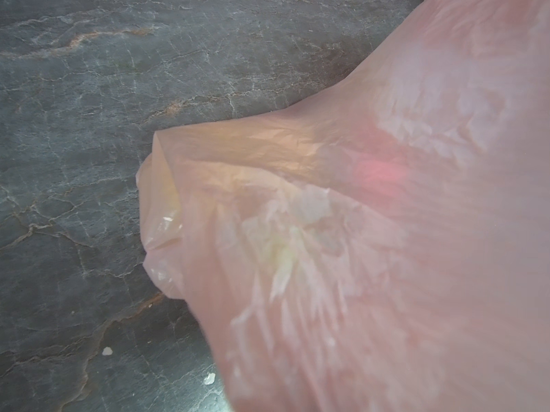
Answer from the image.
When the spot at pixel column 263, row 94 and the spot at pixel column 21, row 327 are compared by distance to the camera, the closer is the spot at pixel column 21, row 327.
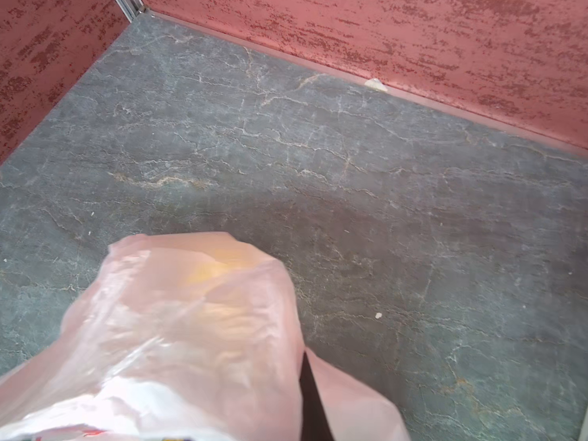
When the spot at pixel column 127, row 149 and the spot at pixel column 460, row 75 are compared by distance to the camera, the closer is the spot at pixel column 460, row 75.
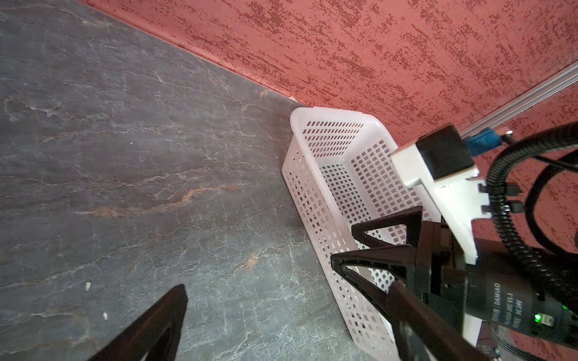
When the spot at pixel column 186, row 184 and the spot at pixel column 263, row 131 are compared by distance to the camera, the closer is the spot at pixel column 186, row 184.
